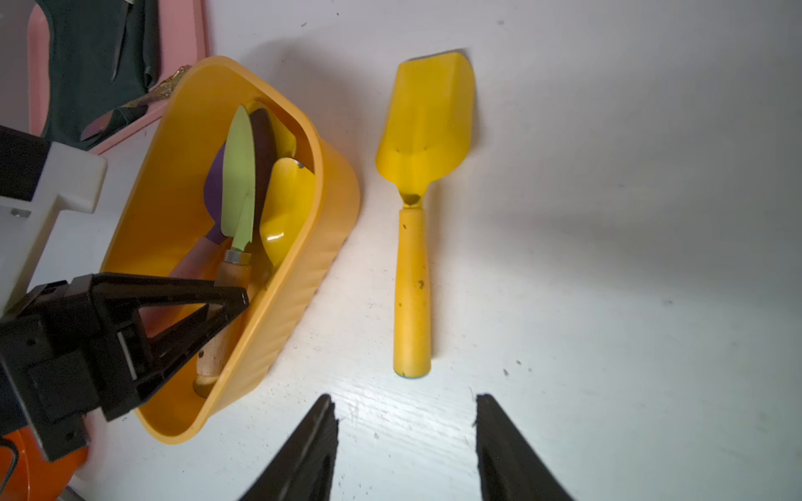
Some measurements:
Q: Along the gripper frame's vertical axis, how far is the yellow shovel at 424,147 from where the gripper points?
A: The up/down offset of the yellow shovel at 424,147 from the tool axis, in the gripper's frame, is 6.3 cm up.
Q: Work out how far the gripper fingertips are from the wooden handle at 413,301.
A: The fingertips are 8.0 cm from the wooden handle at 413,301.
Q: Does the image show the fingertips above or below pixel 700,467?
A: The fingertips appear above pixel 700,467 in the image.
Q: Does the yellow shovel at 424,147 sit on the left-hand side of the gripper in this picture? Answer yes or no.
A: no
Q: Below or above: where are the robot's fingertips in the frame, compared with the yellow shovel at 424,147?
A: The robot's fingertips appear below the yellow shovel at 424,147 in the frame.
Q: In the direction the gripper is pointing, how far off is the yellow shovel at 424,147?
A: 11.6 cm more.
